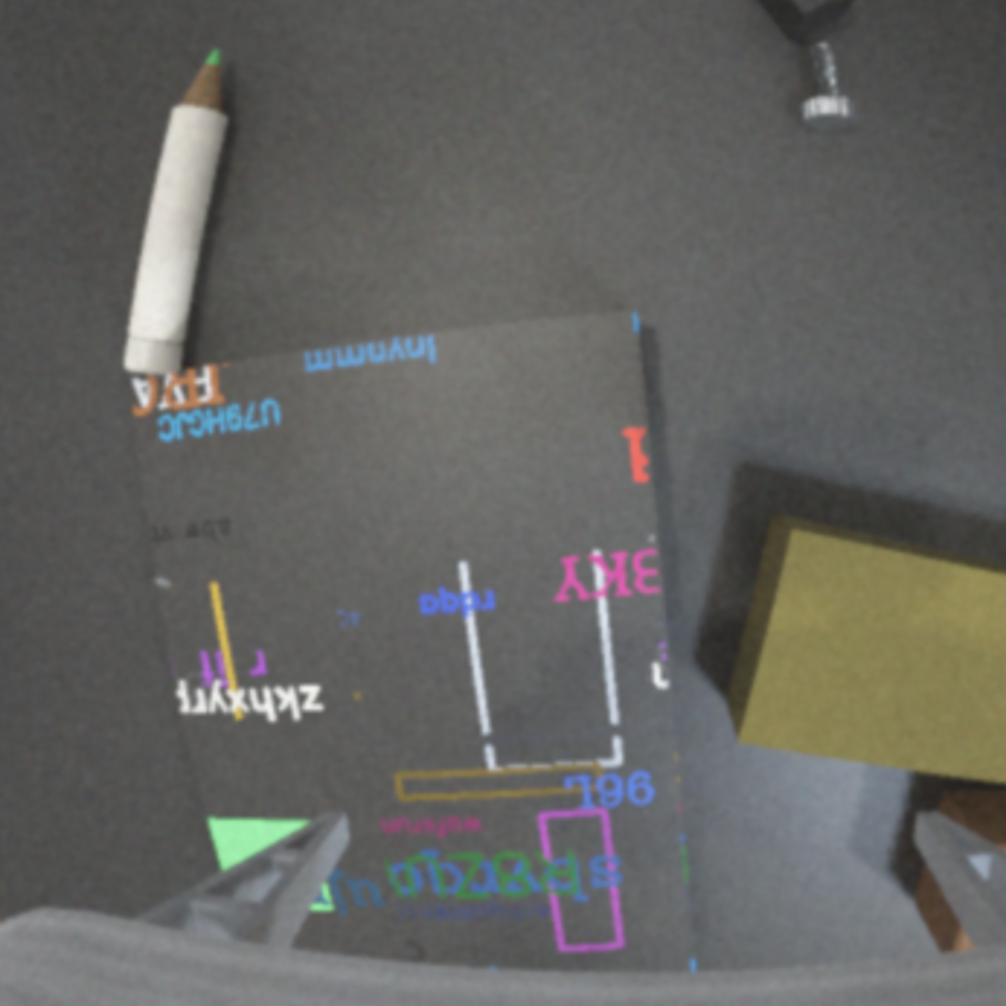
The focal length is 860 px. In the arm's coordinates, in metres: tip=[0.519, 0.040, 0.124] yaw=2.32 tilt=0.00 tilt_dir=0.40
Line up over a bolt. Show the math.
Bolt: pixel (827, 91)
Going straight down, the gripper lands at: (632, 660)
Gap right in the picture ≈ 0.051 m
Gap up in the picture ≈ 0.143 m
Picture right, in the arm's axes = (cos(yaw), sin(yaw)) = (cos(2.32), sin(2.32)) = (-0.681, 0.732)
Picture up, in the arm's axes = (-sin(yaw), cos(yaw)) = (-0.732, -0.681)
Move = gap right × picture right + gap up × picture up = 0.051 × (-0.681, 0.732) + 0.143 × (-0.732, -0.681) = (-0.139, -0.060) m
New position = tip + move = (0.519, 0.040) + (-0.139, -0.060) = (0.380, -0.020) m
Length of the move = √((-0.139)² + (-0.060)²) = 0.151 m
Lined up before the move (within 0.02 m)? 0.151 ≥ 0.02, so no
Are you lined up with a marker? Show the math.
Marker: pixel (175, 225)
Going straight down, the gripper lands at: (632, 660)
Gap right in the picture ≈ -0.124 m
Gap up in the picture ≈ 0.112 m
Picture right, in the arm's axes = (cos(yaw), sin(yaw)) = (cos(2.32), sin(2.32)) = (-0.681, 0.732)
Picture up, in the arm's axes = (-sin(yaw), cos(yaw)) = (-0.732, -0.681)
Move = gap right × picture right + gap up × picture up = -0.124 × (-0.681, 0.732) + 0.112 × (-0.732, -0.681) = (0.002, -0.167) m
New position = tip + move = (0.519, 0.040) + (0.002, -0.167) = (0.521, -0.127) m
Length of the move = √(0.002² + (-0.167)²) = 0.167 m
Lined up (within 0.02 m)? 0.167 ≥ 0.02, so no
